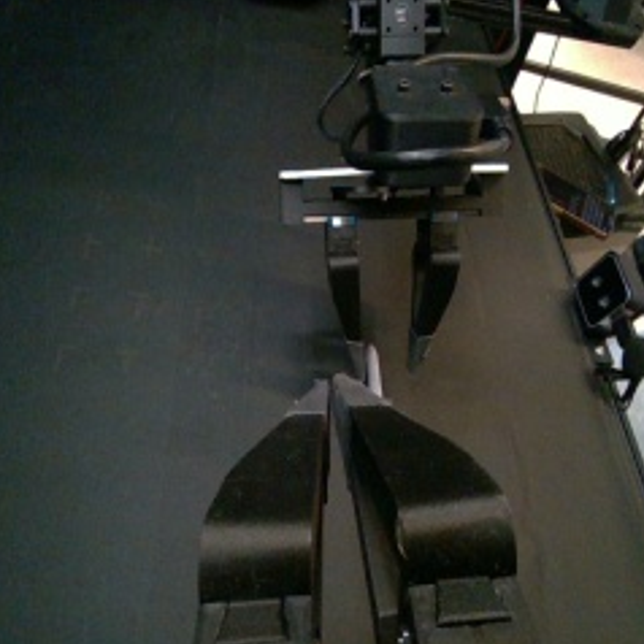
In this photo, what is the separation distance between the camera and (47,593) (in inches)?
9.60

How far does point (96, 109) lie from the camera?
1.380 ft

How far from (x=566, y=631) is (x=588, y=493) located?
0.09 meters

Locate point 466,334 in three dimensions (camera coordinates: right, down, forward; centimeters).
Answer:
(14.0, 0.9, 40.9)

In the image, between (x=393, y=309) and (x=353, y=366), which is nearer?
(x=353, y=366)

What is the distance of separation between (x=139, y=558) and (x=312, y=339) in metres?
0.17

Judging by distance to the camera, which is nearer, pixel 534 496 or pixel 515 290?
pixel 534 496

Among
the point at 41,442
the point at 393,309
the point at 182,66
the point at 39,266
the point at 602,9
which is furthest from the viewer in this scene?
the point at 602,9

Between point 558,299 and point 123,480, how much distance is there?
0.44 metres

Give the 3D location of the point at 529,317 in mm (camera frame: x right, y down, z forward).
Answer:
(214, -3, 436)

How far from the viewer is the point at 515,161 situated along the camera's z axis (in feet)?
1.85

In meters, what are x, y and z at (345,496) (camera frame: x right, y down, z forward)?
(0.017, 0.096, 0.308)

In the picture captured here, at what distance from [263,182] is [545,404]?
0.31 m

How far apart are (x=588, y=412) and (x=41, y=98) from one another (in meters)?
0.57

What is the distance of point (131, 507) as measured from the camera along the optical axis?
0.27 m

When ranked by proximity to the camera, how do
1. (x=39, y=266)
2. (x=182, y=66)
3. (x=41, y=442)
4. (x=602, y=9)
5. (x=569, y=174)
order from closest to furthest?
(x=41, y=442) < (x=39, y=266) < (x=182, y=66) < (x=602, y=9) < (x=569, y=174)

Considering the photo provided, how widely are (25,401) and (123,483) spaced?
0.270ft

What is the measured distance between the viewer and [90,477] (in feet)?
0.90

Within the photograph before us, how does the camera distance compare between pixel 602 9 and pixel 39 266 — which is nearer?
pixel 39 266

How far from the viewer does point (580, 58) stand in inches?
74.45

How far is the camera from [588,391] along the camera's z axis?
0.41 metres

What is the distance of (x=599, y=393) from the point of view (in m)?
0.41

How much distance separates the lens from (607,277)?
418 millimetres
